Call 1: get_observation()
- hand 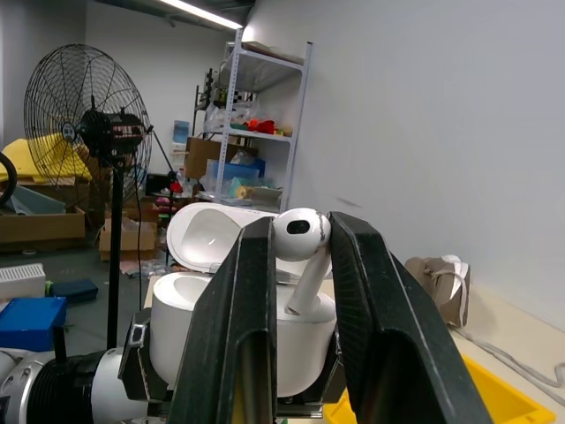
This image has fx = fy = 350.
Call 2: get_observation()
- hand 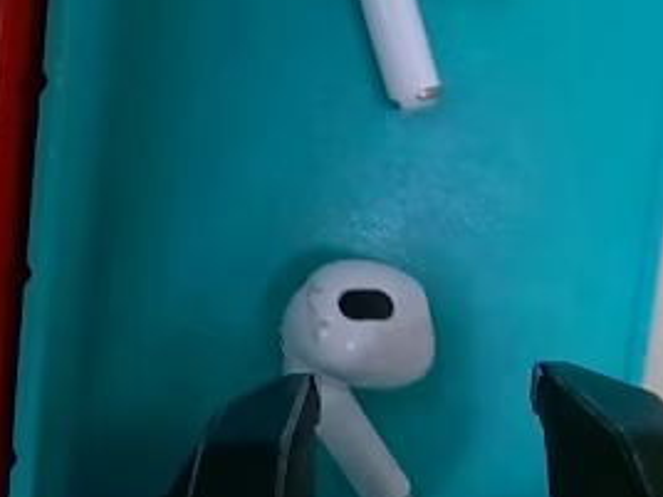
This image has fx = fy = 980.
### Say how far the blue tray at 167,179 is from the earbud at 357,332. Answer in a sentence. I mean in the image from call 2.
The vector from the blue tray at 167,179 to the earbud at 357,332 has a length of 0.029 m.

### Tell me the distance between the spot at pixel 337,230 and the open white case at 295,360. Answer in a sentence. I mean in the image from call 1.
The Euclidean distance from the spot at pixel 337,230 to the open white case at 295,360 measures 0.043 m.

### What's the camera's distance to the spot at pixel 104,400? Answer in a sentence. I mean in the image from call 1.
The distance between the lens and the spot at pixel 104,400 is 0.237 m.

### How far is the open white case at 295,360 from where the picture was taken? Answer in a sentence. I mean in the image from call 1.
The distance between the camera and the open white case at 295,360 comes out to 0.102 m.

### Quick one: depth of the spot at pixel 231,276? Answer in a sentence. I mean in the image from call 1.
The estimated depth of the spot at pixel 231,276 from the camera is 0.069 m.

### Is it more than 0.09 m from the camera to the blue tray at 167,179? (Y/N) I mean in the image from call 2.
Y

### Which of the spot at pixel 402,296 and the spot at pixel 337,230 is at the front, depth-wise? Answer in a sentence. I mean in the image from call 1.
Measured from the camera, the closer of the spot at pixel 402,296 and the spot at pixel 337,230 is the spot at pixel 402,296.

